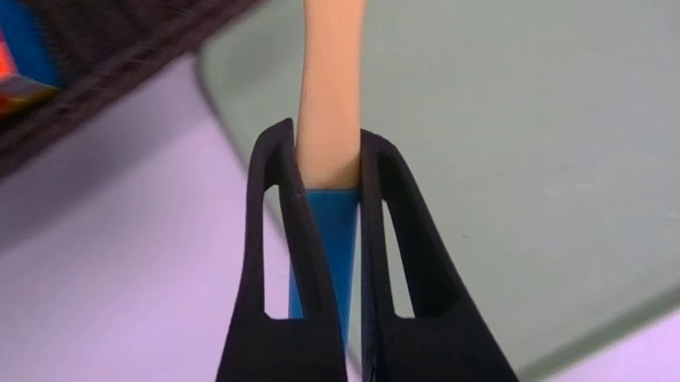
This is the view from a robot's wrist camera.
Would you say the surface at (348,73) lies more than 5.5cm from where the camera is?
yes
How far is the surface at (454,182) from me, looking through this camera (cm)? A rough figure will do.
34cm
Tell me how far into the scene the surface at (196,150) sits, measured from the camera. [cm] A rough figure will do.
34cm
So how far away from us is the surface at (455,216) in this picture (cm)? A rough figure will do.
34cm
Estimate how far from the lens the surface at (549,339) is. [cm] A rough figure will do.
34cm
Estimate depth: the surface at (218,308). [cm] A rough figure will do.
34cm
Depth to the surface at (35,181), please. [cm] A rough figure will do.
34cm
